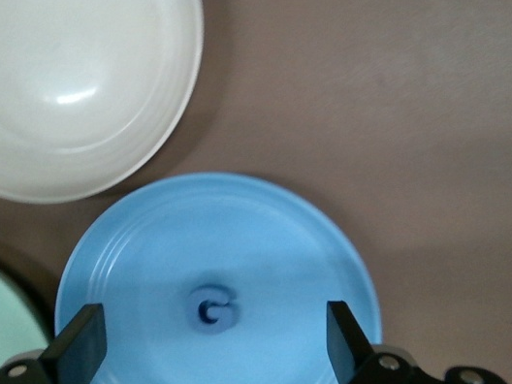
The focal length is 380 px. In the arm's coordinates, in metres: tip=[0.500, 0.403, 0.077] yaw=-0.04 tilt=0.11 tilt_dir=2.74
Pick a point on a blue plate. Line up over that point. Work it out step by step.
Blue plate: pixel (214, 271)
Spot straight below the gripper: (235, 257)
Gap right in the image ≈ -0.013 m
Gap up in the image ≈ -0.010 m
Image right, in the arm's axes = (cos(yaw), sin(yaw)) = (cos(-0.04), sin(-0.04)) = (0.999, -0.040)
Image up, in the arm's axes = (-sin(yaw), cos(yaw)) = (0.040, 0.999)
Move = gap right × image right + gap up × image up = -0.013 × (0.999, -0.040) + (-0.010) × (0.040, 0.999) = (-0.013, -0.009) m
Goal = tip + move = (0.500, 0.403) + (-0.013, -0.009) = (0.487, 0.394) m
Length of the move = √((-0.013)² + (-0.009)²) = 0.016 m
Already lined up (within 0.02 m)? 0.016 < 0.02, so yes
